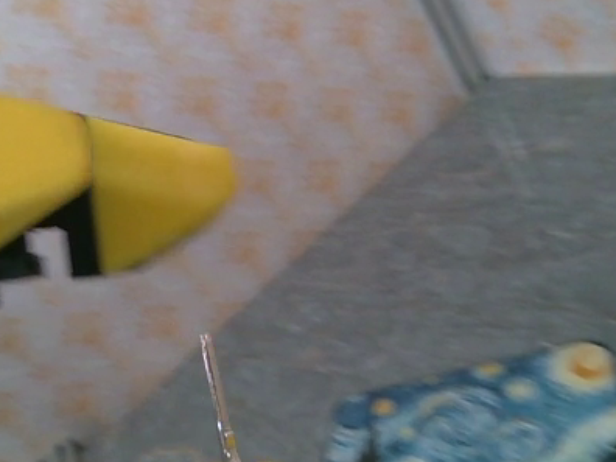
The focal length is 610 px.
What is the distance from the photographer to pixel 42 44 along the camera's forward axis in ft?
2.071

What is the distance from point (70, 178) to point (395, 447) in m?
0.296

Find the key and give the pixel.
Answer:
(218,397)

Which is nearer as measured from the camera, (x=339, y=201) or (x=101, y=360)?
(x=101, y=360)

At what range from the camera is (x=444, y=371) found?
48.6cm

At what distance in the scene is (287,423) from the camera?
0.536 metres

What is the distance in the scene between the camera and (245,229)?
2.571ft

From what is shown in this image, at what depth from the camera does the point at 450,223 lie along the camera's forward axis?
63.6cm

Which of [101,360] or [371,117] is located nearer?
[101,360]

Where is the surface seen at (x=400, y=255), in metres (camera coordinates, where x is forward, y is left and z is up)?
(0.638, -0.094, -0.026)

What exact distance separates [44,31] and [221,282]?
35.8 cm

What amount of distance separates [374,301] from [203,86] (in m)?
0.327

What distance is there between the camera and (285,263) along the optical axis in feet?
2.695

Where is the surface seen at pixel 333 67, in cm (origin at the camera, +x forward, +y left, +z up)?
(79.5, -3.1, 20.7)

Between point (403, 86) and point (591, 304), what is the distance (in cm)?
46.7

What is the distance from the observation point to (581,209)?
0.547m

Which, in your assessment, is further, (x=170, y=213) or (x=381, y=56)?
(x=381, y=56)

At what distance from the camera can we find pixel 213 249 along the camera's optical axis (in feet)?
2.525
